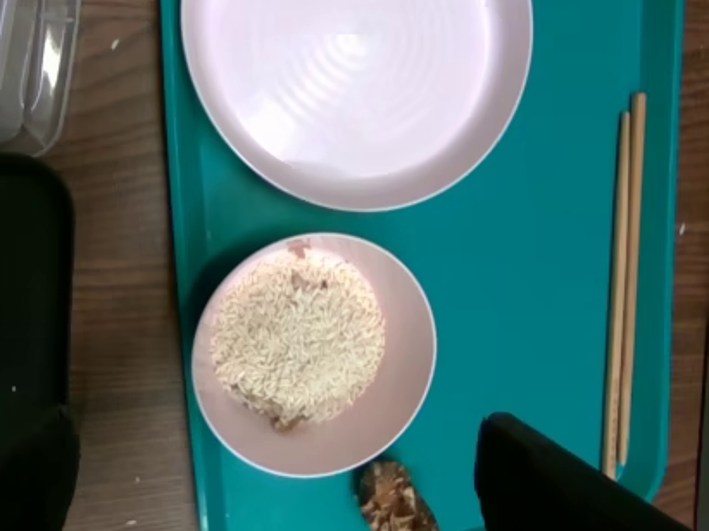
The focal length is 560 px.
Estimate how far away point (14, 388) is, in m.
0.279
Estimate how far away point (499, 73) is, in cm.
31.2
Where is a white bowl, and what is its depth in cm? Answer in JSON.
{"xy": [318, 450], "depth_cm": 28.8}
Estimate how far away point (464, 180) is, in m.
0.326
